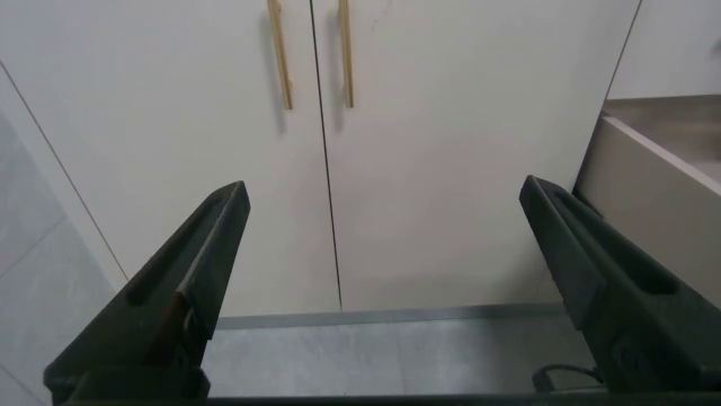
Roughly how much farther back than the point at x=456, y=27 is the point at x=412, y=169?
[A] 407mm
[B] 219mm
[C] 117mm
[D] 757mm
C
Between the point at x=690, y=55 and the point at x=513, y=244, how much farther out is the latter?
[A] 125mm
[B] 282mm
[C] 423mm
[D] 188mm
D
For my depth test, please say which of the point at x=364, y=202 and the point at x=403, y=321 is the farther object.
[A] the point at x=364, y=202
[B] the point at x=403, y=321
B
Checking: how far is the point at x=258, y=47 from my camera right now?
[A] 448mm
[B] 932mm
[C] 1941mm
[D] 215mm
A
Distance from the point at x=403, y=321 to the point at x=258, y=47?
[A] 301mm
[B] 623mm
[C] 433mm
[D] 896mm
B
